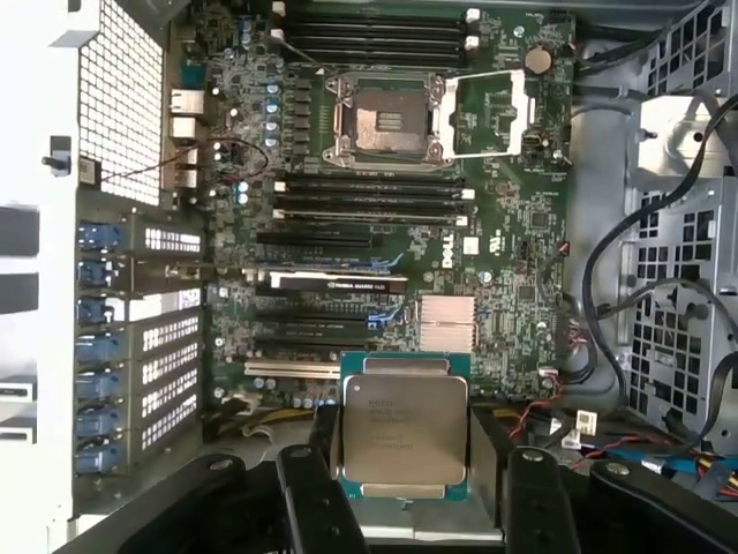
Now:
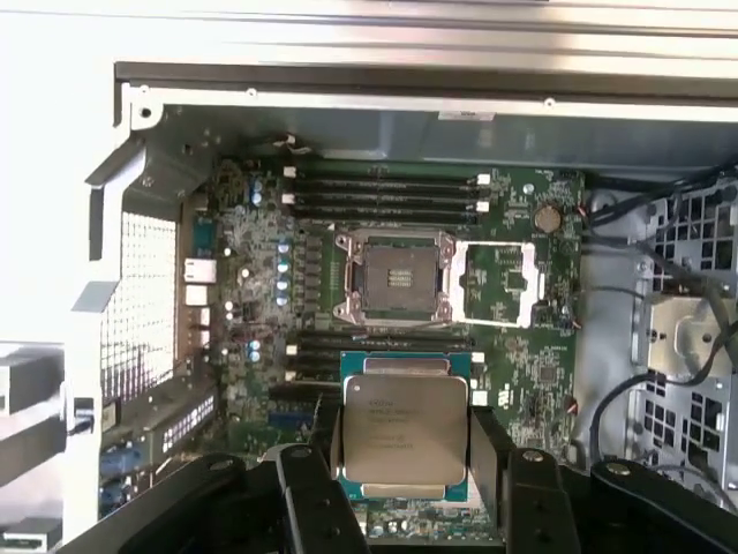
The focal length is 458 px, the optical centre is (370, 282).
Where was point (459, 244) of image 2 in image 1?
[448, 82]
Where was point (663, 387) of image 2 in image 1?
[656, 225]
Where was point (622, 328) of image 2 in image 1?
[614, 181]
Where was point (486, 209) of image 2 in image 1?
[475, 44]
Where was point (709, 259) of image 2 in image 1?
[701, 74]
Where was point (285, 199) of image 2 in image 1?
[273, 33]
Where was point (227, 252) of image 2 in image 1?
[216, 91]
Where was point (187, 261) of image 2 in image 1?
[174, 92]
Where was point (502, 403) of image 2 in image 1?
[493, 249]
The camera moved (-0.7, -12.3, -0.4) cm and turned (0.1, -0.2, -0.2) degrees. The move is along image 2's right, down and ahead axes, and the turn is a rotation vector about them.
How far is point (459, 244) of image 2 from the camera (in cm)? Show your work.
In image 1: (448, 82)
Lens distortion: small
Corrected for the turn = (448, 82) rotated by (-0.1, 0.2, 0.2) degrees = (450, 83)
Shift in y = 83 − 244 = -161 px
Pixels from centre = 83 − 282 = -199 px
Depth = (focal length × move down − pixels from centre × move ahead) ÷ shift = (458 × (-12.3) − (-199) × (-0.4)) ÷ (-161) = (-5633.4 − 79.6) ÷ (-161) = -5713 ÷ (-161) = 35.5 cm
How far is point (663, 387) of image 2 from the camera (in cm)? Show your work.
In image 1: (656, 225)
Lens distortion: small
Corrected for the turn = (656, 225) rotated by (-0.1, 0.2, 0.2) degrees = (658, 227)
Shift in y = 227 − 387 = -160 px
Pixels from centre = 227 − 282 = -55 px
Depth = (focal length × move down − pixels from centre × move ahead) ÷ shift = (458 × (-12.3) − (-55) × (-0.4)) ÷ (-160) = (-5633.4 − 22) ÷ (-160) = -5655.4 ÷ (-160) = 35.3 cm
